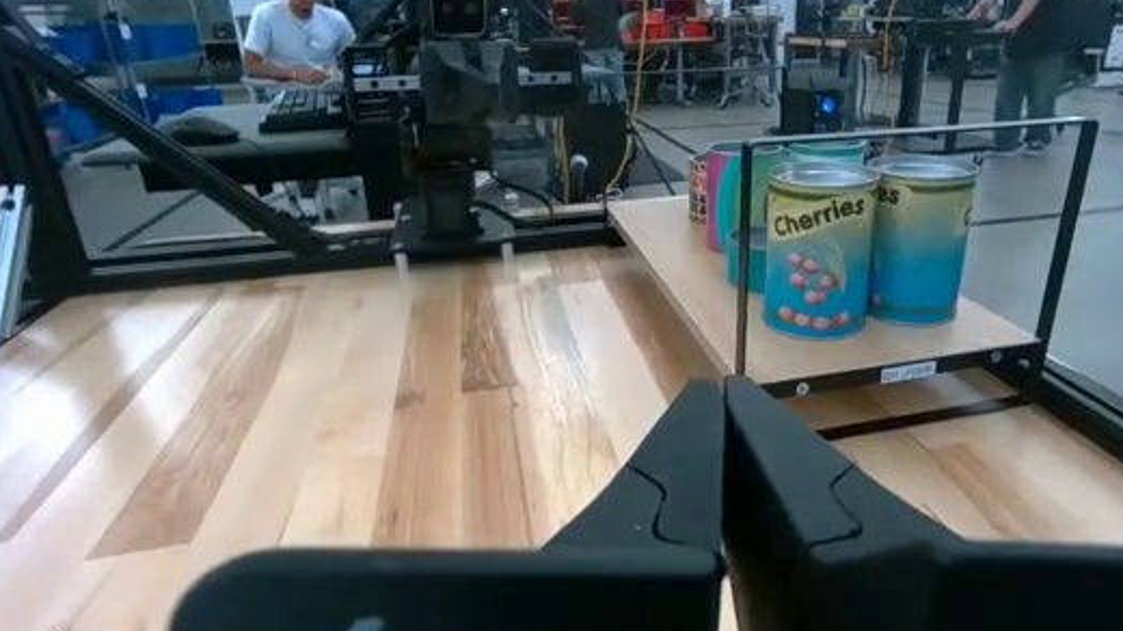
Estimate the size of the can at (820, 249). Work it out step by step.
Actual span ≈ 11.0 cm
Endpoints: (816, 338), (824, 161)
Apparent span = √((824 − 816)² + (338 − 161)²) = 177 px
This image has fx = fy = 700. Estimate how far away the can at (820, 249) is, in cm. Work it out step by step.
Depth = focal length × actual span ÷ apparent span = 700 × 11.0 ÷ 177 = 43.5 cm
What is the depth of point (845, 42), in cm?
458.4
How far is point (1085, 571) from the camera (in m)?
0.034
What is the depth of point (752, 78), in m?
4.872
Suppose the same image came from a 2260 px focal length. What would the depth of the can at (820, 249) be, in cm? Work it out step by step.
Depth = focal length × actual span ÷ apparent span = 2260 × 11.0 ÷ 177 = 140.5 cm
